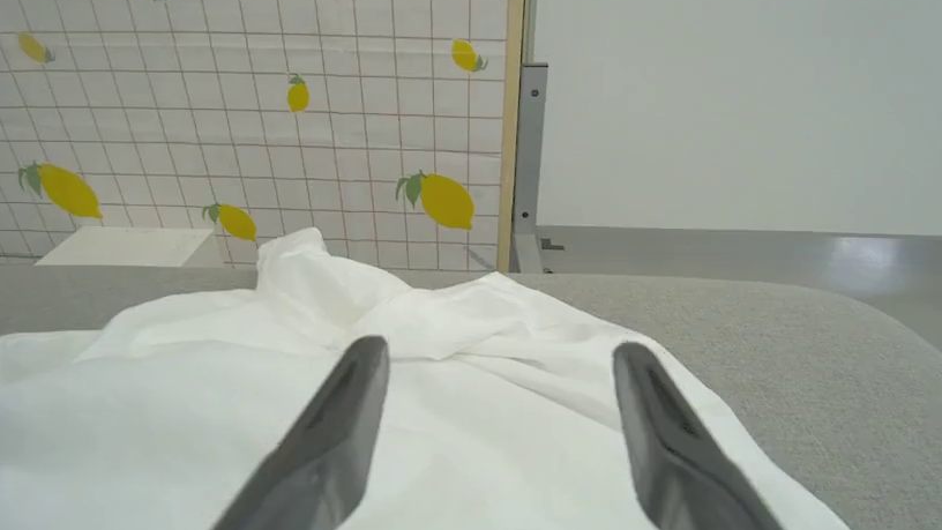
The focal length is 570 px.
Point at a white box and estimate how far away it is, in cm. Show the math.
Pixel: (128, 245)
Edges: (58, 245), (218, 246)
Span in the image = sqrt((218 - 58)^2 + (246 - 245)^2) = 160 px
Real span ≈ 24.4 cm
Distance = focal length * real span / span in the image = 570 * 24.4 / 160 = 86.9 cm
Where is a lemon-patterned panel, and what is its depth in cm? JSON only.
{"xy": [88, 62], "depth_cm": 77.3}
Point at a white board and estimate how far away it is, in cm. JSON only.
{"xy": [839, 62], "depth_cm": 91.9}
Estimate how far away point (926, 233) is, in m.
1.092
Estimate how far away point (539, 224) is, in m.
1.092
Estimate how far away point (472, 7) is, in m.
0.731
